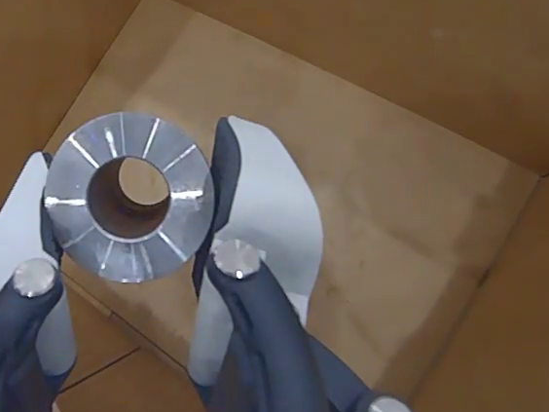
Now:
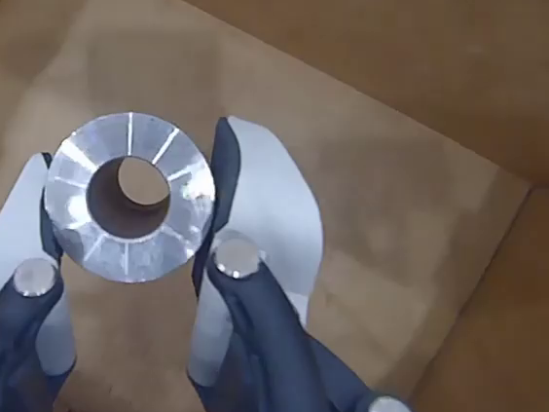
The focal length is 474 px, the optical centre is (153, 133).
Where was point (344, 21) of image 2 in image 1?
[354, 28]
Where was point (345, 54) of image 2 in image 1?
[364, 60]
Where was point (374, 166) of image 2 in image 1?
[399, 158]
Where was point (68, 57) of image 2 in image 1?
[161, 75]
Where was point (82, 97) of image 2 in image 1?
[170, 103]
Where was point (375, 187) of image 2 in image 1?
[400, 175]
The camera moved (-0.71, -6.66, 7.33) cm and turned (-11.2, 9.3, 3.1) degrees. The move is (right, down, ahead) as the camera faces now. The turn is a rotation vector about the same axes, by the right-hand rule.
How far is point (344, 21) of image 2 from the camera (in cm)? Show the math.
Match in image 1: (354, 28)
Lens distortion: small
With the camera's turn undone = (354, 28) rotated by (11.2, -9.3, -3.1) degrees = (270, -75)
Parallax in y = -75 − 21 = -96 px
Pixels from centre = -75 − 133 = -208 px
Depth = (focal length × move down − pixels from centre × move ahead) / parallax = (474 × (-6.66) − (-208) × 7.33) / (-96) = (-3156.84 − (-1524.64)) / (-96) = -1632.2 / (-96) = 17.0 cm
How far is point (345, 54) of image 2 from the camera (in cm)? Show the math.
Match in image 1: (364, 60)
Lens distortion: small
With the camera's turn undone = (364, 60) rotated by (11.2, -9.3, -3.1) degrees = (279, -42)
Parallax in y = -42 − 54 = -96 px
Pixels from centre = -42 − 133 = -175 px
Depth = (focal length × move down − pixels from centre × move ahead) / parallax = (474 × (-6.66) − (-175) × 7.33) / (-96) = (-3156.84 − (-1282.75)) / (-96) = -1874.09 / (-96) = 19.5 cm
